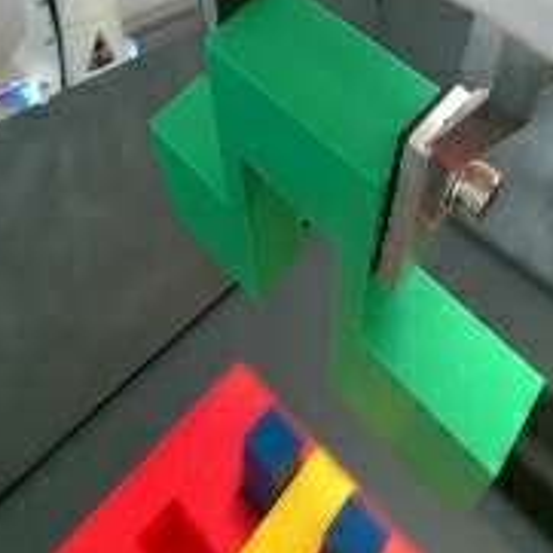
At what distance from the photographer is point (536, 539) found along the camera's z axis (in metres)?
0.405

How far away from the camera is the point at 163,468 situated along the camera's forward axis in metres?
0.362

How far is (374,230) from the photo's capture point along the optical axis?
12.2 centimetres

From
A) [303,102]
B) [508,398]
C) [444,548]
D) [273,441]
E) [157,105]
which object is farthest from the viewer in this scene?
[157,105]

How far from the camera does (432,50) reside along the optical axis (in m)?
0.656

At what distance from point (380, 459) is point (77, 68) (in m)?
0.462

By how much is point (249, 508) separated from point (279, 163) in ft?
0.851

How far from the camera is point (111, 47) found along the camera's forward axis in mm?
568

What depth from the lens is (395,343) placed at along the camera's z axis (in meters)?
0.158

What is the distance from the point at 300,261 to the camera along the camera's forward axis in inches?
22.51

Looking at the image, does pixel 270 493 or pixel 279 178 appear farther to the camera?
pixel 270 493

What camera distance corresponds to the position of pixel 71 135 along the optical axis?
0.436 meters

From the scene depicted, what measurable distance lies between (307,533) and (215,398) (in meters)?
0.121

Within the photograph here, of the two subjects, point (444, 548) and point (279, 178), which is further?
point (444, 548)

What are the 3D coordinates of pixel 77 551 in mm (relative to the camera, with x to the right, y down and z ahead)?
(-135, 140, 326)

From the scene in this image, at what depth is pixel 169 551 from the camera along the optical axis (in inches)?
14.36

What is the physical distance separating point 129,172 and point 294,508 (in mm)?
287

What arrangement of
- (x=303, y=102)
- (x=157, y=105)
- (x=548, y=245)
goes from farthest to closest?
(x=548, y=245), (x=157, y=105), (x=303, y=102)

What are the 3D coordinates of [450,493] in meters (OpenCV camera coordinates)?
(0.060, 0.056, 0.164)

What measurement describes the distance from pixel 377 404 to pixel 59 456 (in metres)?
0.345

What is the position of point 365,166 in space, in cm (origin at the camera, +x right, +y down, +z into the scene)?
(2.1, -2.0, 11.5)

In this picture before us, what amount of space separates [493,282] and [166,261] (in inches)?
15.09

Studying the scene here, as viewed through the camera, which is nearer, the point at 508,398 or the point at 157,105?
the point at 508,398
